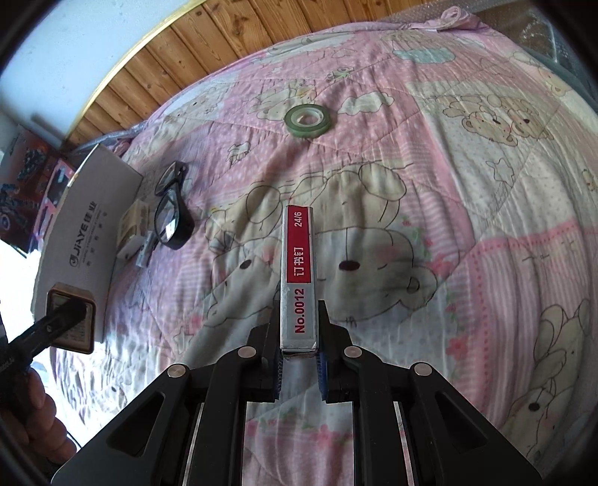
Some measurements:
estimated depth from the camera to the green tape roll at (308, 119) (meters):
0.220
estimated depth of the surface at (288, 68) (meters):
0.320
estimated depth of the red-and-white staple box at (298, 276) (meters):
0.096
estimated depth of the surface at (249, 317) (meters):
0.161
